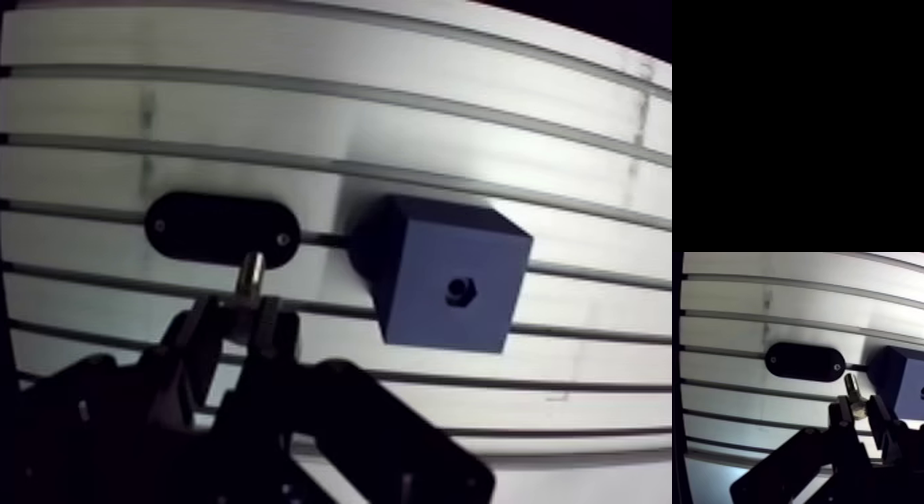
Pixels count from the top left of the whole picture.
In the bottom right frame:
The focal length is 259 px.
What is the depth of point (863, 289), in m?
0.308
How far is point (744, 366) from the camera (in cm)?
33.8
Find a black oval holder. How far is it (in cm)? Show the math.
Pixel: (805, 362)
Endpoints: (764, 357), (846, 366)
Span in the image = sqrt((846 - 764)**2 + (366 - 357)**2) = 82 px
Real span ~ 10.6 cm
Distance from the camera = focal length * real span / span in the image = 259 * 10.6 / 82 = 33.5 cm
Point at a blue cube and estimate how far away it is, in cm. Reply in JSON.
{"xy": [915, 383], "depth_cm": 27.8}
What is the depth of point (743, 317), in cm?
32.1
